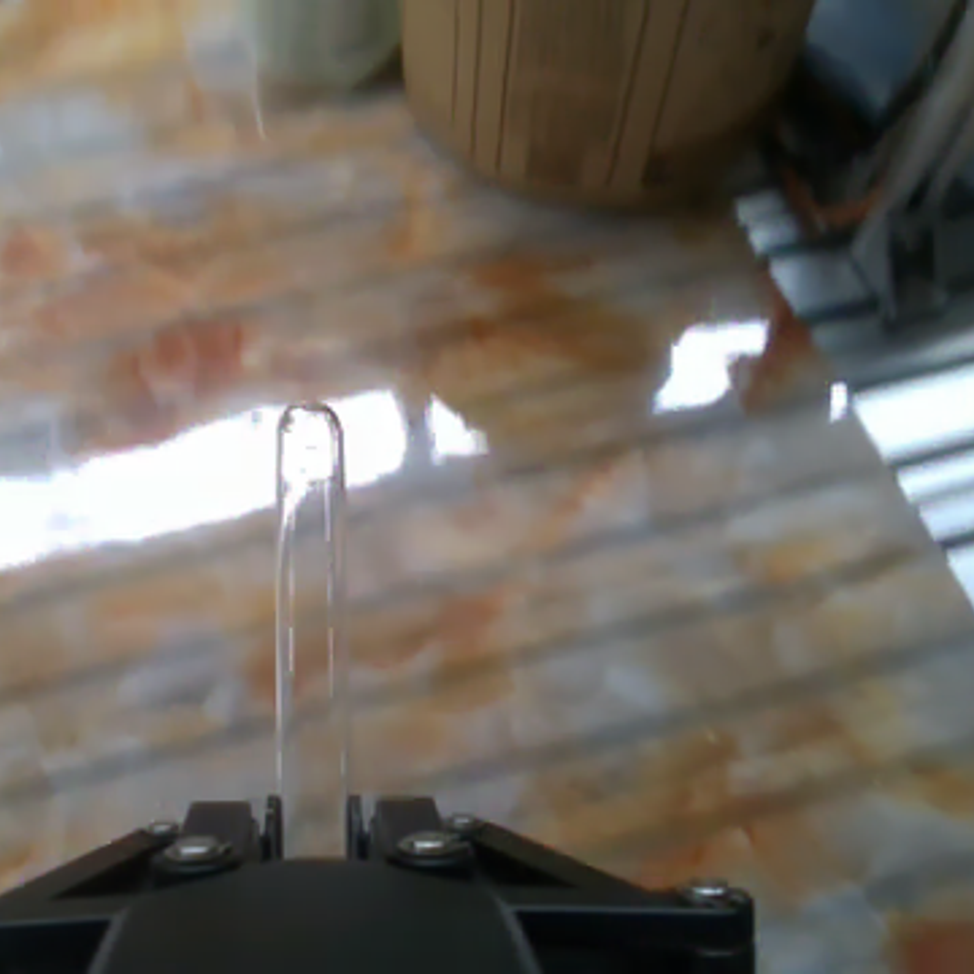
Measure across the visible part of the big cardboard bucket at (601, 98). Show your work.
Real size: about 17.2 cm
Opposite edges: (412, 102), (772, 102)
Size in the image = 772 - 412 = 360 px
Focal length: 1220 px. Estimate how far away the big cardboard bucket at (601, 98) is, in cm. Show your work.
Depth = focal length * real size / size in the image = 1220 * 17.2 / 360 = 58.3 cm
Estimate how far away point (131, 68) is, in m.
0.662
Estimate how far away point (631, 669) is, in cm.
49.8
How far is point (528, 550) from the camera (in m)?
0.525
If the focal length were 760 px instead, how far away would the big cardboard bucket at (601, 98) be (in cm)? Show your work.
Depth = focal length * real size / size in the image = 760 * 17.2 / 360 = 36.3 cm
